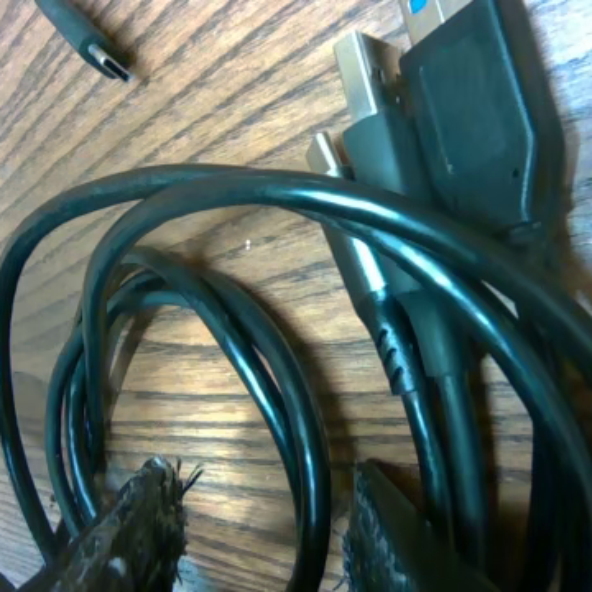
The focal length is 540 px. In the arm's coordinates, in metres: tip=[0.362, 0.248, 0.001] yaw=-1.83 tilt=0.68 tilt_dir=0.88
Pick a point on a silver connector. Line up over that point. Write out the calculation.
Silver connector: at (367, 56)
Where the gripper would land: (287, 478)
Offset right in the image ~ 0.014 m
Offset up in the image ~ 0.073 m
Image right, in the arm's axes = (cos(yaw), sin(yaw)) = (cos(-1.83), sin(-1.83)) = (-0.256, -0.967)
Image up, in the arm's axes = (-sin(yaw), cos(yaw)) = (0.967, -0.256)
Move = offset right * image right + offset up * image up = 0.014 * (-0.256, -0.967) + 0.073 * (0.967, -0.256) = (0.067, -0.032) m
New position = tip + move = (0.362, 0.248) + (0.067, -0.032) = (0.429, 0.216) m
Distance to move = sqrt(0.067**2 + (-0.032)**2) = 0.074 m
Already lined up (within 0.02 m)? 0.074 >= 0.02, so no
